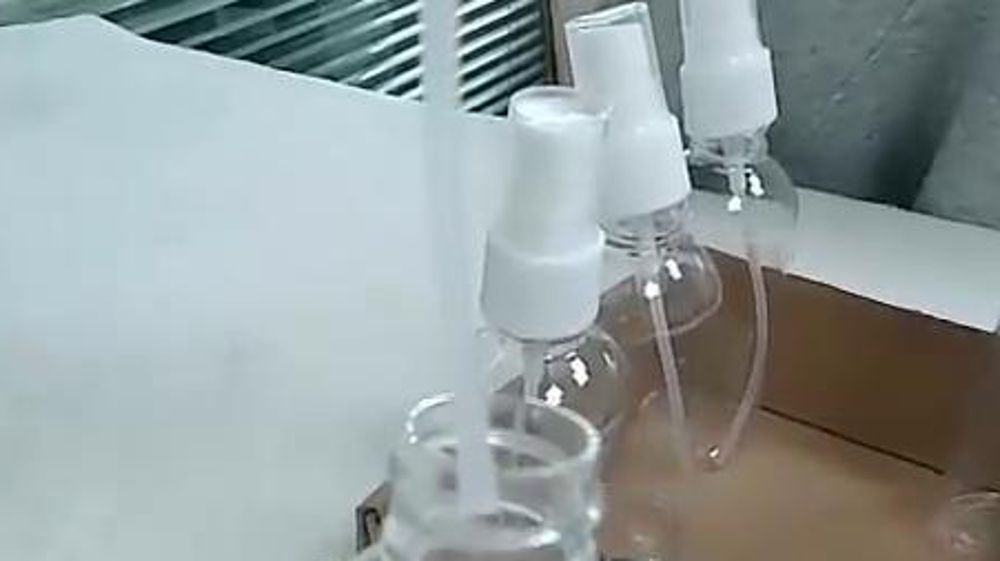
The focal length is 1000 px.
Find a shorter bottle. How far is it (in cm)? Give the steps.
Pixel: (548, 349)
Opposite edges: (484, 269), (601, 262)
Apparent span = √((601 - 484)² + (269 - 262)²) = 117 px
Physical span ≈ 2.2 cm
Distance = focal length · physical span / apparent span = 1000 · 2.2 / 117 = 18.8 cm
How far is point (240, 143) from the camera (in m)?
0.52
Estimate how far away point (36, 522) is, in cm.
30.4
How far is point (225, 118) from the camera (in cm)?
54.3
